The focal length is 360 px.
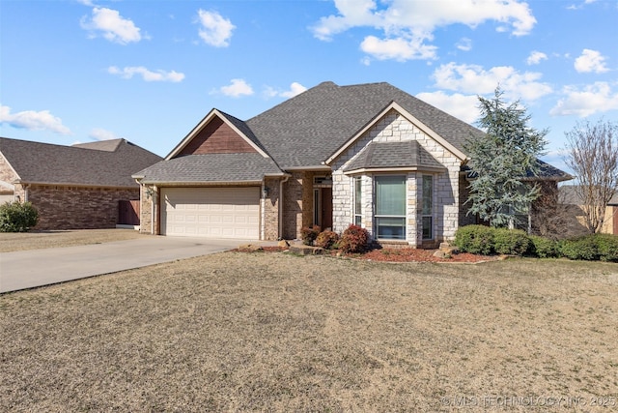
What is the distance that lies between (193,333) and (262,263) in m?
5.84

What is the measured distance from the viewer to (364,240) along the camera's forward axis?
13570mm

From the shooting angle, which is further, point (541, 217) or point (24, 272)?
point (541, 217)

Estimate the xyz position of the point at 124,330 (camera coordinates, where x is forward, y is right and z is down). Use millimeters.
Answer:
(5633, -2897, 1936)

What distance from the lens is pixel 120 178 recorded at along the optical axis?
27.5m

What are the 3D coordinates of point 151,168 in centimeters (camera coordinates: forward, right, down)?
(2025, -889, -212)

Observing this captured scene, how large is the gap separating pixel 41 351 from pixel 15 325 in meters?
1.41

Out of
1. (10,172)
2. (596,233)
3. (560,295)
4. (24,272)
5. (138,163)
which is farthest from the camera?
(138,163)

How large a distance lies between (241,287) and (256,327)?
264cm

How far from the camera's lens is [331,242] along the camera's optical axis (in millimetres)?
14188

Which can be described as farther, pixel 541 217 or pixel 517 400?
pixel 541 217

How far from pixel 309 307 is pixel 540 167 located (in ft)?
43.9

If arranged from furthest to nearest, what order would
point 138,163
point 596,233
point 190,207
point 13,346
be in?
point 138,163, point 190,207, point 596,233, point 13,346

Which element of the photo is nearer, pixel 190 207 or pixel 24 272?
pixel 24 272

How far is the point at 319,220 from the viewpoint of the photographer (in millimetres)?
18750

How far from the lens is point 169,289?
8.05 m

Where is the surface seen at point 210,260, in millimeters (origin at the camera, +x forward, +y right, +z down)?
(11891, -3241, 1788)

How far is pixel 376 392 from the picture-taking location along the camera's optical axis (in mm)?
3918

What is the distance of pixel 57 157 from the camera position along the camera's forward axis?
26672 millimetres

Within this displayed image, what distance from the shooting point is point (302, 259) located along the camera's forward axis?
12188 mm

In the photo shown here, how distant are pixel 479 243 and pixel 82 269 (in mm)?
12712

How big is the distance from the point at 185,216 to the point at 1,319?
535 inches

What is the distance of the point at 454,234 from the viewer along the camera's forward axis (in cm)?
1445
